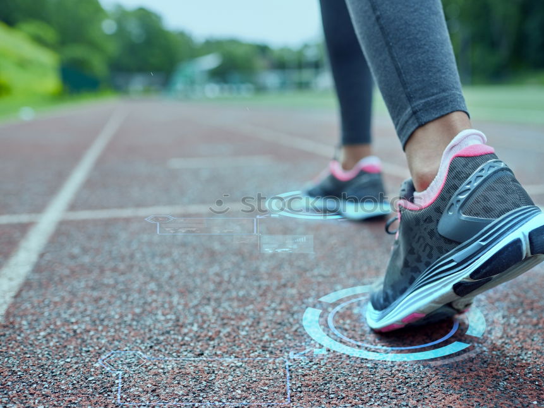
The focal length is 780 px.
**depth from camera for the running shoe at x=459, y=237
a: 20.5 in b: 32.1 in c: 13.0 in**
b

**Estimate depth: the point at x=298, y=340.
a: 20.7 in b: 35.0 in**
b

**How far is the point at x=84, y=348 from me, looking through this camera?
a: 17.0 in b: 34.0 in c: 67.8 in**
b

